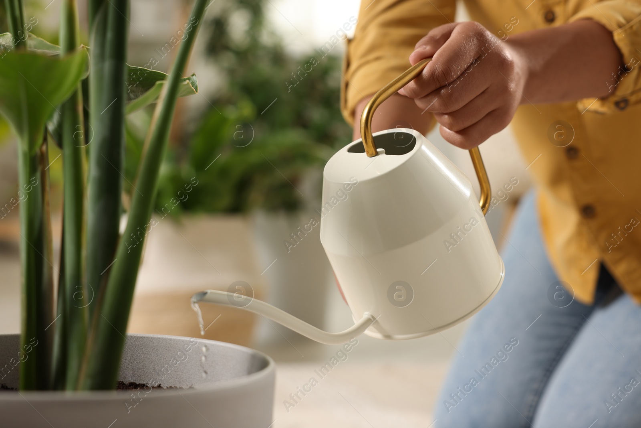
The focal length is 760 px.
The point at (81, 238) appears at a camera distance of 19.6 inches.
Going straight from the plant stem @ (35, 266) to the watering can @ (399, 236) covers 9.8 inches.
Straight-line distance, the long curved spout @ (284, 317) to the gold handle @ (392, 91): 7.0 inches.
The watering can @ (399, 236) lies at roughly 21.4 inches from the camera.
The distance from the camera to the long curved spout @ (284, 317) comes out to 19.8 inches.
